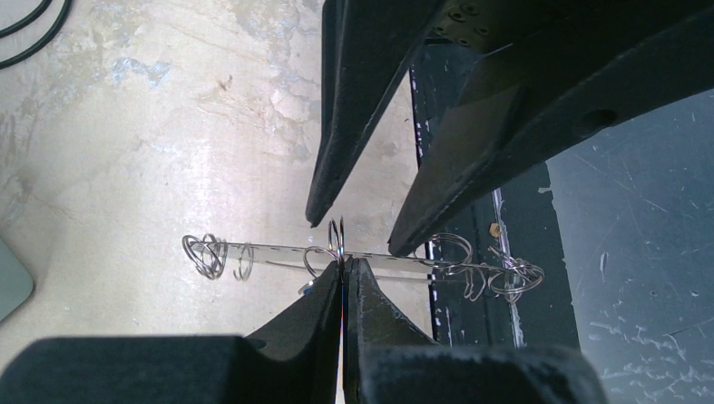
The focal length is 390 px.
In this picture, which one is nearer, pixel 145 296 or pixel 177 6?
pixel 145 296

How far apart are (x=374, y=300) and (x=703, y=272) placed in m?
0.349

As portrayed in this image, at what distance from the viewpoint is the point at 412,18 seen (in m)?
0.076

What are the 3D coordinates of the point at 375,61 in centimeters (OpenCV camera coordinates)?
(0.4, -3.1, 8.5)

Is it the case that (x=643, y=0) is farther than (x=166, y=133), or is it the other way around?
(x=166, y=133)

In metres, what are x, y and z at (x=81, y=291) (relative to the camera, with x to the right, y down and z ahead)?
(-0.226, 0.074, 0.325)

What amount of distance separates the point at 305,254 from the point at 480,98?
0.236 m

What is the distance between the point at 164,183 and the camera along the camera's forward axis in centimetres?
35.0

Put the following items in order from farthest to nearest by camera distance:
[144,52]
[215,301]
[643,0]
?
[144,52], [215,301], [643,0]

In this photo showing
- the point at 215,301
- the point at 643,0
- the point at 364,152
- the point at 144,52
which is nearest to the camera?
the point at 643,0

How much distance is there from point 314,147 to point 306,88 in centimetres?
6.2

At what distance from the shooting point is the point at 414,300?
316 millimetres

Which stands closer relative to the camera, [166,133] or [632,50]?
[632,50]

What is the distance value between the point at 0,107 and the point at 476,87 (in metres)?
0.457

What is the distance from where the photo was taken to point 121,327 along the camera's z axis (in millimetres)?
316

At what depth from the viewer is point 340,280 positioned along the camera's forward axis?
119 millimetres

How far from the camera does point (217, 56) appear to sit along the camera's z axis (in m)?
0.387

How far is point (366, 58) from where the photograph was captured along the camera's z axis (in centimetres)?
8.4

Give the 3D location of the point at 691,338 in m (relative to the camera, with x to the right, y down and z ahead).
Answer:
(0.263, 0.107, 0.293)

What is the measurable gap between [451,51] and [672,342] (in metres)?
0.312

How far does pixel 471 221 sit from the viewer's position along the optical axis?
32.8 centimetres

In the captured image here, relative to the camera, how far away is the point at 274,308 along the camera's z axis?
317 mm

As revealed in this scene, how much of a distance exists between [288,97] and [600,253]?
1.007ft
